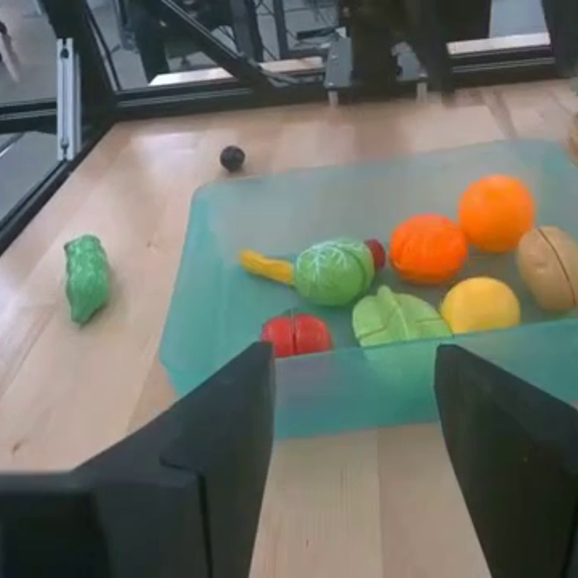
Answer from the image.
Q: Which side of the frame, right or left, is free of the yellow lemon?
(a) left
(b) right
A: a
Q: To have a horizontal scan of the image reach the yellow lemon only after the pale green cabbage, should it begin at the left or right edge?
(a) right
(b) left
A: b
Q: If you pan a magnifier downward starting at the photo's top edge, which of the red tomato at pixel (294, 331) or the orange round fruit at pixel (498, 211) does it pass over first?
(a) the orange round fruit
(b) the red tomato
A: a
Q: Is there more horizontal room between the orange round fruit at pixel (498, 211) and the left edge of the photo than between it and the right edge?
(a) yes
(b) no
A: a
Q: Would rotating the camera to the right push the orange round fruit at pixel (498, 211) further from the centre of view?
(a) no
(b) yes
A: a
